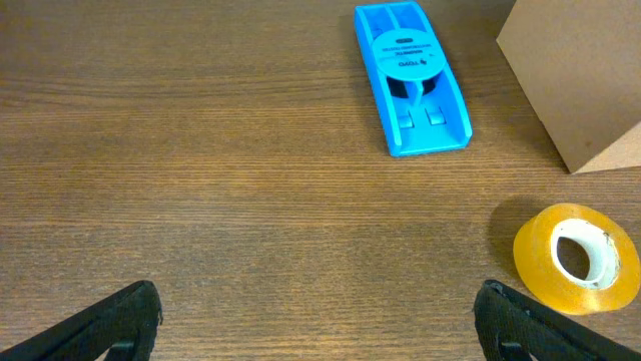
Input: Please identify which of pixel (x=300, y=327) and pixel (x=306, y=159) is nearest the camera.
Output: pixel (x=300, y=327)
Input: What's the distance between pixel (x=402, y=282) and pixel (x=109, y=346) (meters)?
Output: 0.146 metres
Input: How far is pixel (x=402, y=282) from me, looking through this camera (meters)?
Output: 0.183 metres
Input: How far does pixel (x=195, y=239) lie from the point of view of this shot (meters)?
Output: 0.200 metres
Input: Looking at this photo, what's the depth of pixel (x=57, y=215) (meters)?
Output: 0.211 metres
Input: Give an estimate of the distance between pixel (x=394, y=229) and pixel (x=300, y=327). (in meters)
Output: 0.078 metres
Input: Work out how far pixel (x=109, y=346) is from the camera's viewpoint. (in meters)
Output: 0.074 metres
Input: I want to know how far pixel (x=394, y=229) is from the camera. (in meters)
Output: 0.199 metres
